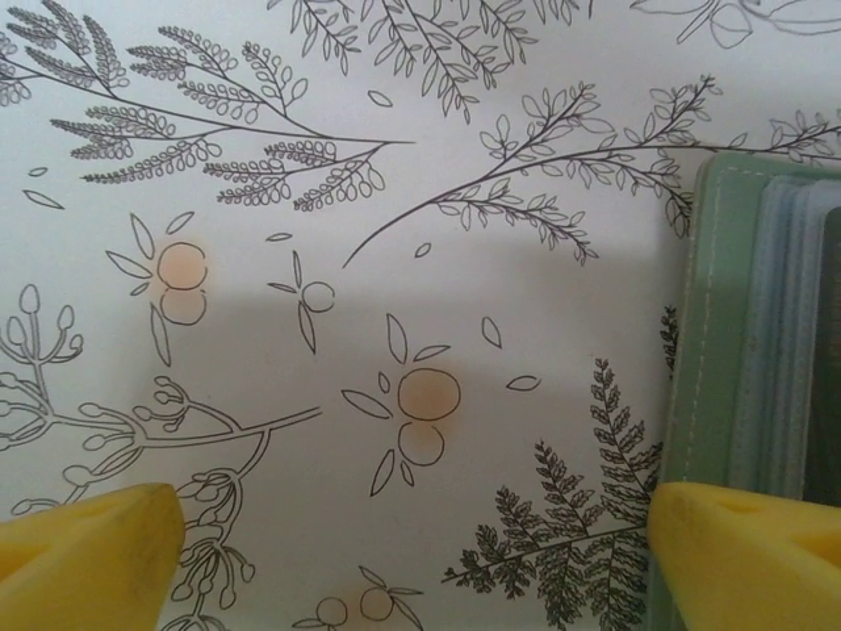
To point right at the thin dark card, I need to shift 72mm to the right and 3mm up.
Relative to the camera, the thin dark card sits at a depth of 94mm.
